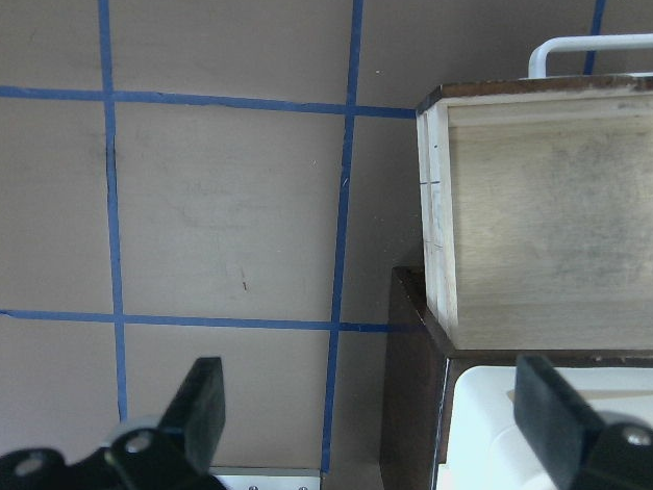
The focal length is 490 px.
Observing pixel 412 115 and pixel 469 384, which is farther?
pixel 412 115

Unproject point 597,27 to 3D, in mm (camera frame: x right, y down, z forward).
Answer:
(271, -218, 480)

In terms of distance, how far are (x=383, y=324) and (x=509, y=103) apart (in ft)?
0.926

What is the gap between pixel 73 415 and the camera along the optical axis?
56.6cm

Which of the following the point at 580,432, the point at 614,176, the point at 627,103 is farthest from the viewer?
the point at 614,176

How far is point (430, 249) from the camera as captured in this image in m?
0.406

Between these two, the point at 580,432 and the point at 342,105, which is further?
the point at 342,105

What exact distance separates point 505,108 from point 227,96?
10.49 inches

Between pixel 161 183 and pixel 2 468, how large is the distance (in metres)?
0.439

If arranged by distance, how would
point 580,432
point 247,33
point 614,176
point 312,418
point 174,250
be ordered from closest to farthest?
point 580,432 → point 614,176 → point 247,33 → point 174,250 → point 312,418

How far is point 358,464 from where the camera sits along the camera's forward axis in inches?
23.34

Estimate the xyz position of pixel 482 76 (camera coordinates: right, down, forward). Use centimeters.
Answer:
(15.8, -17.1, 48.8)

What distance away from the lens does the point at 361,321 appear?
21.57 inches

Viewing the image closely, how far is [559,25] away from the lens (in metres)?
0.478

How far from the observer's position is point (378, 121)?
495mm

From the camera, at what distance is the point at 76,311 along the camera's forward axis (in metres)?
0.535

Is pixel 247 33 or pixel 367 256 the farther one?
pixel 367 256

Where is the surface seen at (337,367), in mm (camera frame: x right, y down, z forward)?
(13, 141, 561)

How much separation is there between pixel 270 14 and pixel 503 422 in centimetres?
40.8

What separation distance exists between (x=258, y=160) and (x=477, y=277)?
0.806ft

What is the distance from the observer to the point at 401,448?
462 mm

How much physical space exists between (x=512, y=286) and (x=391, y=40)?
264mm

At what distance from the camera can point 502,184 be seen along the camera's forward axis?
0.404 metres
